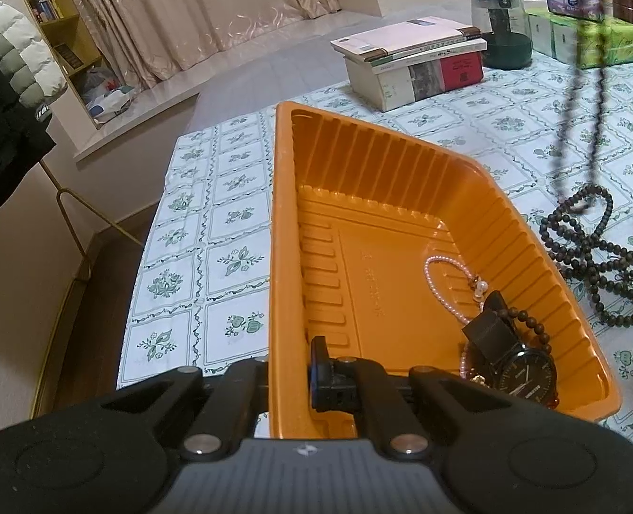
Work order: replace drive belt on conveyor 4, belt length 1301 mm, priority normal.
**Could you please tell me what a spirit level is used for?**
A spirit level is used to check whether a surface is perfectly horizontal or vertical.

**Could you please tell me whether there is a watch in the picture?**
Yes, there is a watch with a dark face in the picture.

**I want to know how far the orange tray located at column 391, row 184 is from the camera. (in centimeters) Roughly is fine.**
about 31 cm

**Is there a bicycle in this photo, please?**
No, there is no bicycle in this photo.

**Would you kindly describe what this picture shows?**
A black gripper is positioned at an orange tray holding a watch and beaded jewellery, on a table with a leafy patterned cloth, with books and a curtain behind.

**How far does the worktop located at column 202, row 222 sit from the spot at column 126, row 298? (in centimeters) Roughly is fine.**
about 101 cm

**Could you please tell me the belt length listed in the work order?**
1301 mm

